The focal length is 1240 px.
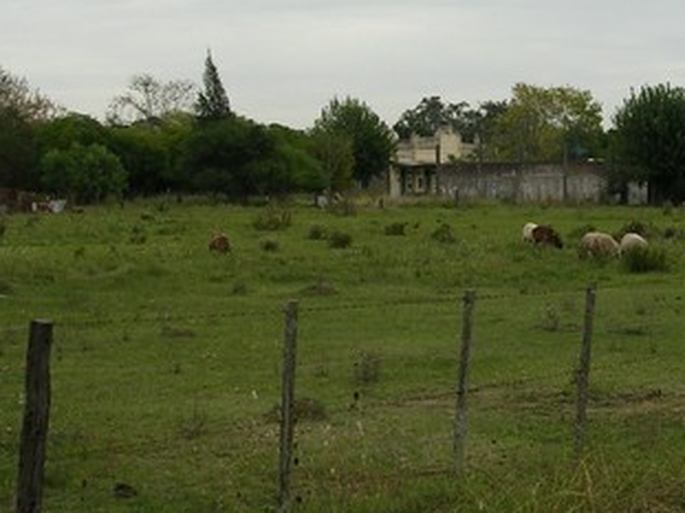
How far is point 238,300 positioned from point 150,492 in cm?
1392

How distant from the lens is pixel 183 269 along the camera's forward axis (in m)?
27.1

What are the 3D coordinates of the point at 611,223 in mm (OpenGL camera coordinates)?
(10522, 1265, -47807)

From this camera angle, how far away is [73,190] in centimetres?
7550

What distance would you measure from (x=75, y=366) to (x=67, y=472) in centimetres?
545

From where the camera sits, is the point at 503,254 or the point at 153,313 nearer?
the point at 153,313

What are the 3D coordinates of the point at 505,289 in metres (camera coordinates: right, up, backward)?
(3.37, -0.68, -25.50)

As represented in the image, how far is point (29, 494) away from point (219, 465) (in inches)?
148

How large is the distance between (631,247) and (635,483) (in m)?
23.7

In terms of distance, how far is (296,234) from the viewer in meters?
38.0

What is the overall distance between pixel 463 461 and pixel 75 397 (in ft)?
17.3

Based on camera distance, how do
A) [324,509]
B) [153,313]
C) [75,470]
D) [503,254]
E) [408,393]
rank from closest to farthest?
[324,509], [75,470], [408,393], [153,313], [503,254]

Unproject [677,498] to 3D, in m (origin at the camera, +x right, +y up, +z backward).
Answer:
(1.98, -1.43, -7.31)

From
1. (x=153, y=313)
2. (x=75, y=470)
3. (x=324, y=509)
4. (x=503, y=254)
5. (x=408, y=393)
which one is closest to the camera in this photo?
(x=324, y=509)

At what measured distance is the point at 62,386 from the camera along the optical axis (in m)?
14.1

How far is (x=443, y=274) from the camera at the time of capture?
27504 mm

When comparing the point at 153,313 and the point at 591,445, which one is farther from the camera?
the point at 153,313

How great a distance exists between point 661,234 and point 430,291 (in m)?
16.6

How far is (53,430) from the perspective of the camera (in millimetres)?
11641

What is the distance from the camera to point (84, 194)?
250 ft

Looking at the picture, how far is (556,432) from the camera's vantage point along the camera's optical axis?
456 inches

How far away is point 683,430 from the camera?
11272 mm

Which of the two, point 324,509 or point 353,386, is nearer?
point 324,509
